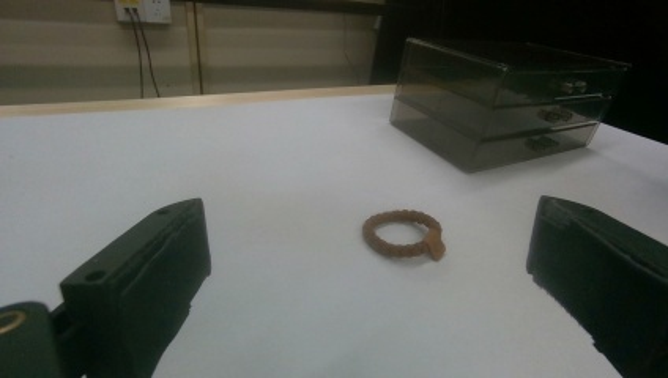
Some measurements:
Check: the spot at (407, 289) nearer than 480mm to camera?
Yes.

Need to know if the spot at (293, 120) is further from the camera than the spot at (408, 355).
Yes.

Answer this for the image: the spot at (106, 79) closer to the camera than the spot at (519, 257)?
No.

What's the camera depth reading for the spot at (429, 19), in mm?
1157mm.

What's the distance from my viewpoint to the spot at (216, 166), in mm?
296mm.

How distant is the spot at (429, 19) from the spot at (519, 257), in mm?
1124mm.

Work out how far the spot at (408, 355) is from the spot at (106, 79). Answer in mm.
1461mm.

